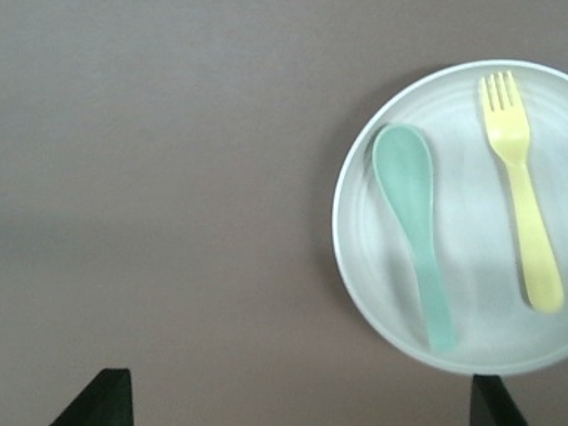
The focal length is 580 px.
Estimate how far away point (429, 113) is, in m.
0.369
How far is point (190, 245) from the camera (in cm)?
38.6
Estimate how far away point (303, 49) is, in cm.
36.5
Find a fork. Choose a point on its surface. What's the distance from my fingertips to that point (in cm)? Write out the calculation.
Where the fingertips would meet: pixel (302, 406), depth ≈ 16.4 cm
Fork: pixel (503, 109), depth ≈ 36.3 cm
Forward = object depth − fingertip depth = 36.3 − 16.4 = 19.9 cm
Right of the fingertips ≈ 11.5 cm
Down from the fingertips ≈ -11.3 cm
Total distance = √(forward² + right² + down²) = √(19.9² + 11.5² + (-11.3)²) = 25.6 cm
